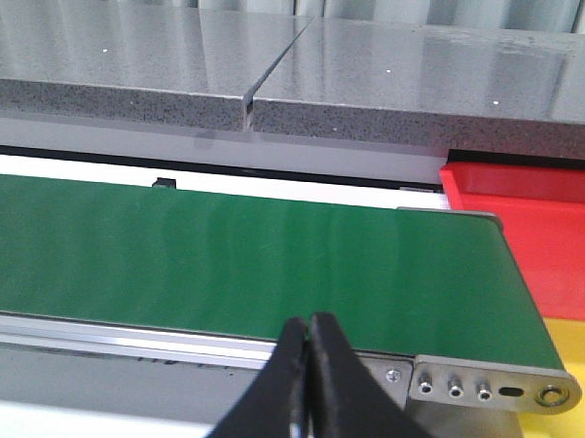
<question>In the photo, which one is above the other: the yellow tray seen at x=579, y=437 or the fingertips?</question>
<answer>In the photo, the fingertips are above the yellow tray seen at x=579, y=437.</answer>
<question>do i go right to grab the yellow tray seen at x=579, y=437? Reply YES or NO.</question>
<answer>YES</answer>
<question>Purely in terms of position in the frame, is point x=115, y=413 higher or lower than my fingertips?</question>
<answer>Point x=115, y=413 is lower in the frame.</answer>
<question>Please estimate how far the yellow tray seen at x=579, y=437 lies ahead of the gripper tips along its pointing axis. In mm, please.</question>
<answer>About 123mm, forward only.</answer>
